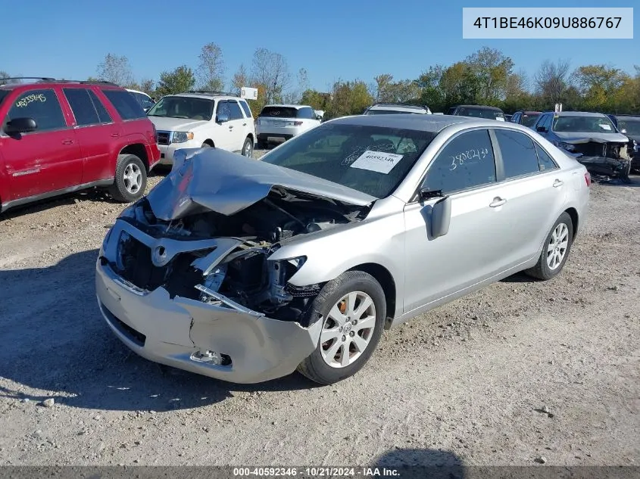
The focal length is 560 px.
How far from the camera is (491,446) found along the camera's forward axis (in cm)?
314

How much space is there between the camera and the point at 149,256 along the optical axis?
362 cm

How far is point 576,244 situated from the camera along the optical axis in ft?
24.6

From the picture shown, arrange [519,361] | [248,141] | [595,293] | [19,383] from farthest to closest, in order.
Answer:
[248,141] → [595,293] → [519,361] → [19,383]

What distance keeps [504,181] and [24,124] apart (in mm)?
5412

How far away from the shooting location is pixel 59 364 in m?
3.76

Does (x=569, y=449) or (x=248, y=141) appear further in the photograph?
(x=248, y=141)

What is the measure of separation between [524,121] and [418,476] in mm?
20598

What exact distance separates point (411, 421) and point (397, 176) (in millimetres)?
1760

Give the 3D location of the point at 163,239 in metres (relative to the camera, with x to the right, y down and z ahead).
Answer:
(-0.98, 0.00, 3.54)

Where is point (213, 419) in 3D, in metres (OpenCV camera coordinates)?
(-0.62, 1.05, 3.26)

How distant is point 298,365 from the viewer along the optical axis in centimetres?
343

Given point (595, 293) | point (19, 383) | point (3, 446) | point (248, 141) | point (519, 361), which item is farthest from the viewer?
point (248, 141)

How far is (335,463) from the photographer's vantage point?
2932mm

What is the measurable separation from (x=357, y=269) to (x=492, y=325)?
176cm

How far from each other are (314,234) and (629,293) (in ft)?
12.7

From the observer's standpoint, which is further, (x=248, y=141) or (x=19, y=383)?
(x=248, y=141)

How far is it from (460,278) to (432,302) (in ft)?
1.20

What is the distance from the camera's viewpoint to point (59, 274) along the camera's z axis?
5445mm

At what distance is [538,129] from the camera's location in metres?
14.6

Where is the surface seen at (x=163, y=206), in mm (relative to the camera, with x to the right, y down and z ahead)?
(-1071, -222, 3832)

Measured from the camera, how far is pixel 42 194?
7.07 metres
